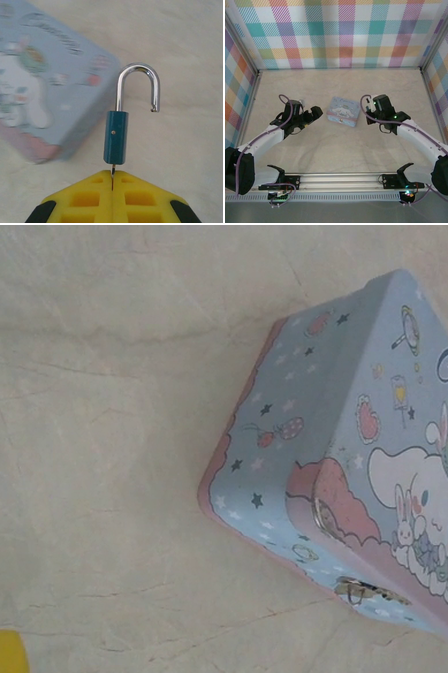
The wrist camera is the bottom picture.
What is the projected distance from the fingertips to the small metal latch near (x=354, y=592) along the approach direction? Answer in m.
0.113 m

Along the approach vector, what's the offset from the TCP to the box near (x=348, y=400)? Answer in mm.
99 mm

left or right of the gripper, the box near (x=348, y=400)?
right

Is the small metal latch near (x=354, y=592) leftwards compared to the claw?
no

